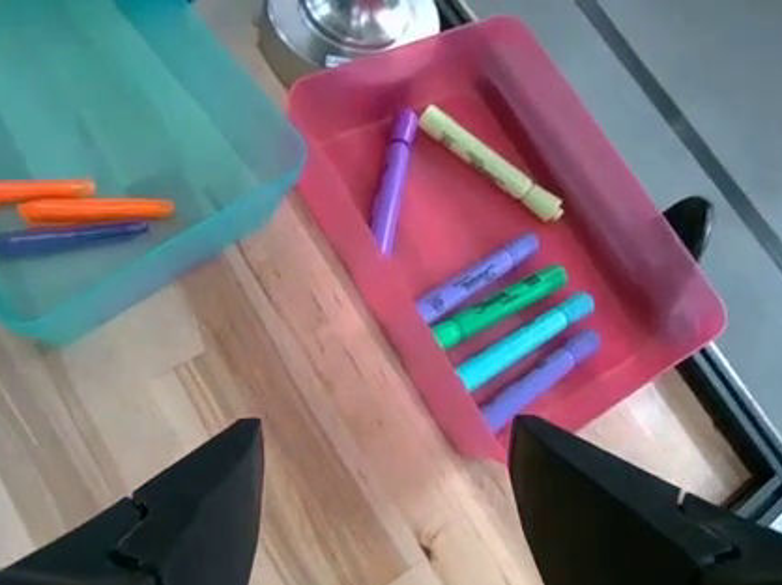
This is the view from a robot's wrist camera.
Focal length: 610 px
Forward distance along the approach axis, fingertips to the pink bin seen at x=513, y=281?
12 in in the pointing direction.
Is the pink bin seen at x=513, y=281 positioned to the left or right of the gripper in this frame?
Should be right.
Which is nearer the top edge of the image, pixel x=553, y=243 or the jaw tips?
Pixel x=553, y=243 is nearer the top of the image than the jaw tips.
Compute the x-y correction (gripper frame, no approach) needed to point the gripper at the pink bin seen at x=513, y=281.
Move 4 in to the right and 2 in down.
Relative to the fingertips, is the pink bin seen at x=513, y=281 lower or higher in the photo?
In the photo, the pink bin seen at x=513, y=281 appears higher than the fingertips.
